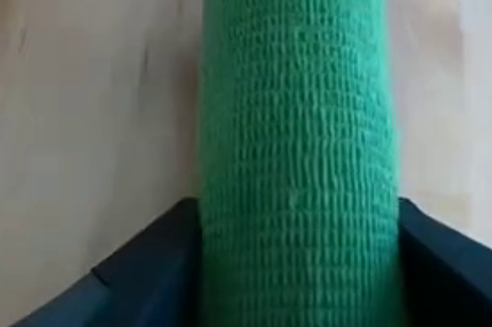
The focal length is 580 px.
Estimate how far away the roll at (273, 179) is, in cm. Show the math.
True size ≈ 3.2 cm
Edges: (203, 179), (396, 179)
Size in the image = 396 − 203 = 193 px
Distance = focal length × true size / size in the image = 580 × 3.2 / 193 = 9.6 cm
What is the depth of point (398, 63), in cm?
14.6
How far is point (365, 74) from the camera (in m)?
0.10
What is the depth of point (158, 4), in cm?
13.9
